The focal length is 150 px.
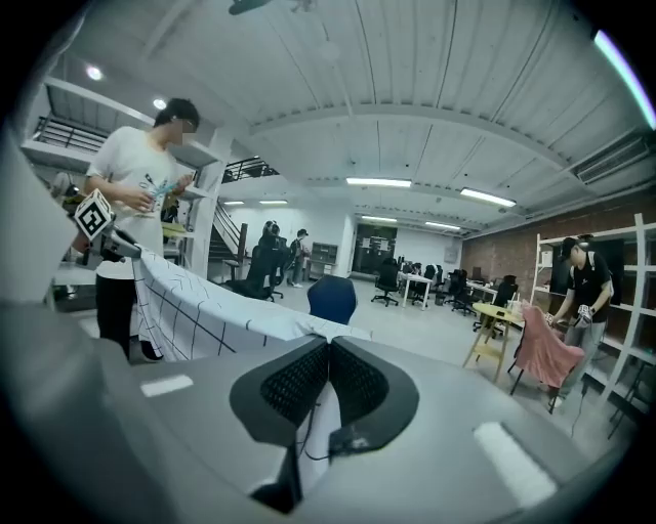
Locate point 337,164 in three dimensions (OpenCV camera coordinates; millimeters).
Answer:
(142, -1971, 2850)

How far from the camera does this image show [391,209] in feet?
15.45

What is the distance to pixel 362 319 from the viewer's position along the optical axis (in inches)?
100.75

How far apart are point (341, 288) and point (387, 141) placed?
229.4cm

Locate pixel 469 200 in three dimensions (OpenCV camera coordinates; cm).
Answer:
(307.0, -134.4, 259.7)

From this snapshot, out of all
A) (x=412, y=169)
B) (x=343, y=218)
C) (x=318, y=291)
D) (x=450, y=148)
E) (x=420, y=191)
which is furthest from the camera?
(x=343, y=218)

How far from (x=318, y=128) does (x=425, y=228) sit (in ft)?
14.43

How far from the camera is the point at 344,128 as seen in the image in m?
1.83

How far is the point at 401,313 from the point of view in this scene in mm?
3022

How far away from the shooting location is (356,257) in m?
5.17

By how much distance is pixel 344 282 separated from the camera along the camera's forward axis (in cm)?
135.4

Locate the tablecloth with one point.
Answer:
(195, 306)

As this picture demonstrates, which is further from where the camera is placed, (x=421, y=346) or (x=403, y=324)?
(x=403, y=324)

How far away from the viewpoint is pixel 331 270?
4.67m

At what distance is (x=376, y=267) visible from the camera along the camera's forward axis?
5015mm

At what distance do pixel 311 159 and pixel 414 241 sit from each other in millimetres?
3964

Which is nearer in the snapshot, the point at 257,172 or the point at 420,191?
the point at 420,191

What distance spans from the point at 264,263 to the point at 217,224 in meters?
4.74
